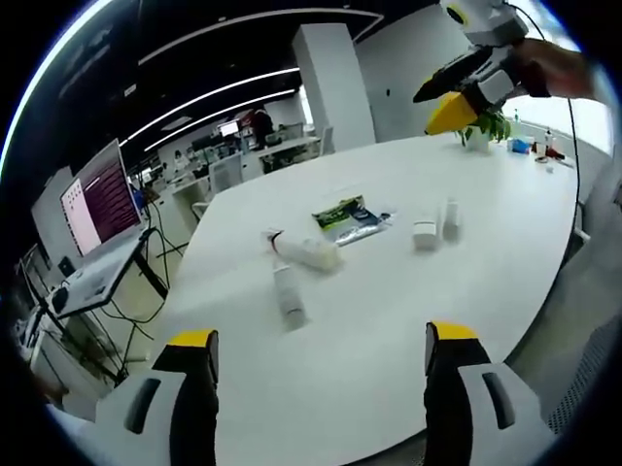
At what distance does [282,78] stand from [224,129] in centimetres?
211.6

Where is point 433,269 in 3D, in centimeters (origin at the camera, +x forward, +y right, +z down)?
(26.6, 17.4, 5.3)

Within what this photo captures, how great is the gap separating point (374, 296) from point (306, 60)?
11.085ft

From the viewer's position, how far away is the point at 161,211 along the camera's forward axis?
1.970 metres

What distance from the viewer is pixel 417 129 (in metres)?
2.658

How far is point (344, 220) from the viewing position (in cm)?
43.9

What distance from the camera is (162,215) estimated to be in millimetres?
1992

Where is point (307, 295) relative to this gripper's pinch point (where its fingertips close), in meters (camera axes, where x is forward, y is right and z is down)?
(0.168, -0.009, 0.040)

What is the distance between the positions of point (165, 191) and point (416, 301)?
2.954 m

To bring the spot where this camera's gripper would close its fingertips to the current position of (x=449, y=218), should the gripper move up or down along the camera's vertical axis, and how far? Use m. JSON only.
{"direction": "up", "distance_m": 0.076}

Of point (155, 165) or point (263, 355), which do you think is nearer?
point (263, 355)

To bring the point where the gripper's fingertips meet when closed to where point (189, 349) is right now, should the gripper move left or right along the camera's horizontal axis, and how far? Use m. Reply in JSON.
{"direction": "left", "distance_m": 0.056}

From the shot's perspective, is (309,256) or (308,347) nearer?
(308,347)

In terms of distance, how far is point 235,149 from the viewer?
3.078 meters

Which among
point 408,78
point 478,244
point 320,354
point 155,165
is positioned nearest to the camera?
point 320,354

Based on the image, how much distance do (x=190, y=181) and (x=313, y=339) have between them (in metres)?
2.654

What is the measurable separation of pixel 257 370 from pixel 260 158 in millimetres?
2474

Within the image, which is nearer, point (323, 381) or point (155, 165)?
point (323, 381)

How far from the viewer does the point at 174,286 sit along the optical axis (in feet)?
1.271

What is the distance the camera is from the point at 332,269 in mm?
327

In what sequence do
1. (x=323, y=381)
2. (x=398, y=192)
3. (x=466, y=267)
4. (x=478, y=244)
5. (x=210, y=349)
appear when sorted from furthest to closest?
(x=398, y=192), (x=478, y=244), (x=466, y=267), (x=323, y=381), (x=210, y=349)

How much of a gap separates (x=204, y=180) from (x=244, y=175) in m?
0.609

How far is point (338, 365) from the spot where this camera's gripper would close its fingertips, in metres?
0.116

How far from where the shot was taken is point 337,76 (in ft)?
7.796

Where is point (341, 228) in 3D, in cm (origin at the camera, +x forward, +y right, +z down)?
(41.6, 5.2, -1.0)

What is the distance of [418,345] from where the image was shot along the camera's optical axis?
182 millimetres

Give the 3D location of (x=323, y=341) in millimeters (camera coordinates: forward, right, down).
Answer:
(222, 9, 127)
